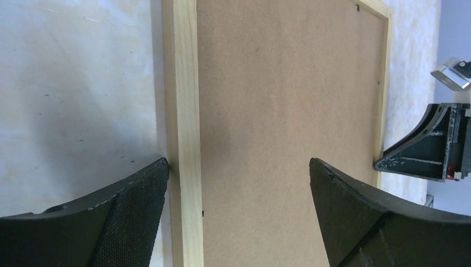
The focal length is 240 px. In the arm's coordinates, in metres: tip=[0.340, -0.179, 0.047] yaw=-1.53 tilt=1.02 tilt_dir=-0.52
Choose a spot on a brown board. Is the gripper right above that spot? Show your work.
Brown board: at (290, 59)
Spot straight below the gripper: (212, 158)
Error right in the picture ≈ 0.084 m
Error up in the picture ≈ 0.083 m
Picture right, in the arm's axes = (cos(yaw), sin(yaw)) = (cos(-1.53), sin(-1.53)) = (0.041, -0.999)
Picture up, in the arm's axes = (-sin(yaw), cos(yaw)) = (0.999, 0.041)
Move = error right × picture right + error up × picture up = 0.084 × (0.041, -0.999) + 0.083 × (0.999, 0.041) = (0.086, -0.081) m
New position = tip + move = (0.340, -0.179) + (0.086, -0.081) = (0.426, -0.260) m
Length of the move = √(0.086² + (-0.081)²) = 0.118 m
Lined up (within 0.02 m)? 0.118 ≥ 0.02, so no
